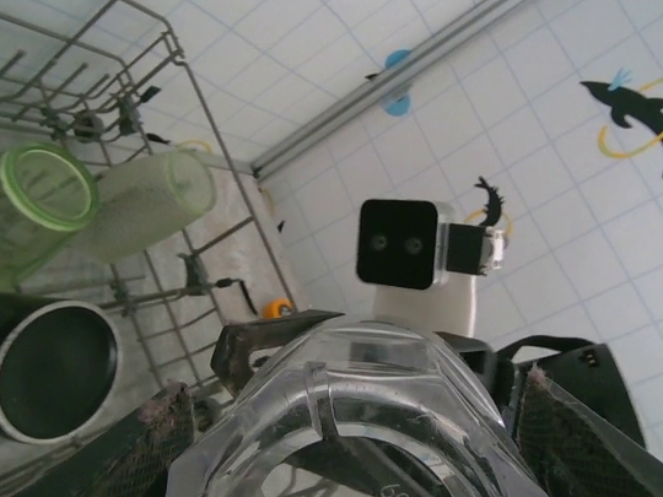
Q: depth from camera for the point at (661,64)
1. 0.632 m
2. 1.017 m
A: 1.
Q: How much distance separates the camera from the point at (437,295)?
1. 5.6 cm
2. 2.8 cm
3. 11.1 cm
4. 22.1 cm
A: 4.
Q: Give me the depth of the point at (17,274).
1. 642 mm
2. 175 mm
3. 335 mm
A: 3.
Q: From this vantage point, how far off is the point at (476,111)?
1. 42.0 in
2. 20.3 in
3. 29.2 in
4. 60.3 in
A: 3.
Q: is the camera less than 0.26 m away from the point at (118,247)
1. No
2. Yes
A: 1.
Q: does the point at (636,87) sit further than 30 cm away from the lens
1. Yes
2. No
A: 1.
